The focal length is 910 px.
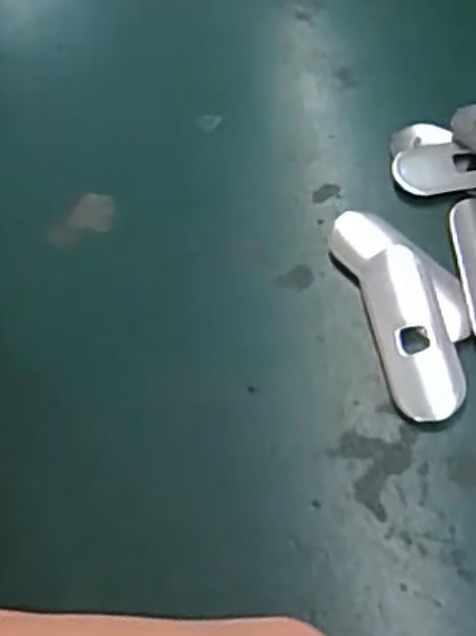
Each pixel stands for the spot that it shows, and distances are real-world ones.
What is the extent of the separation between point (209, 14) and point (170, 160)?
0.211 ft

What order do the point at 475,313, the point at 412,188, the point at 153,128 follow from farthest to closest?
the point at 153,128 > the point at 412,188 > the point at 475,313

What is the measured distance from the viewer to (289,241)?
0.874 ft

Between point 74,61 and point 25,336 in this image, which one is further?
point 74,61

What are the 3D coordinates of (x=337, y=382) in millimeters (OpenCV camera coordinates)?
(26, 16, 243)

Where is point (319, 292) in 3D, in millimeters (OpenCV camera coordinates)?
(23, -7, 258)

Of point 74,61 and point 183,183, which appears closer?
point 183,183

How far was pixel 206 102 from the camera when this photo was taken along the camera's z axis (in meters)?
0.297

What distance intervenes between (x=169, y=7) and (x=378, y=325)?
15.2 centimetres

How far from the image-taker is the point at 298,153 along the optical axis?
11.08 inches

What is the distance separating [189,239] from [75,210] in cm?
3.9

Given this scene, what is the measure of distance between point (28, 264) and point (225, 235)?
59 millimetres

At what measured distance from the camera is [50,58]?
12.60 inches

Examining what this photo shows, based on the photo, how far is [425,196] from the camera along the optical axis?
267 millimetres

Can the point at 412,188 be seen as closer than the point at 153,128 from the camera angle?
Yes

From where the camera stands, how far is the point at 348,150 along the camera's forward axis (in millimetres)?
280

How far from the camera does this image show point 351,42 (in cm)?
30.4

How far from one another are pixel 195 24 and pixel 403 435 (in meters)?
0.167

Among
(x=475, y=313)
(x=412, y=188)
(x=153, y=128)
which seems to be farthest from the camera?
(x=153, y=128)

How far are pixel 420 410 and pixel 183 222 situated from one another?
9.3cm

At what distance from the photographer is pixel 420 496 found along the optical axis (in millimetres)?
225

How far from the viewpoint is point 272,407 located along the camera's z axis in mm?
242

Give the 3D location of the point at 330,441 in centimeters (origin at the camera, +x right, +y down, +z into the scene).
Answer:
(2.3, 3.1, 23.4)
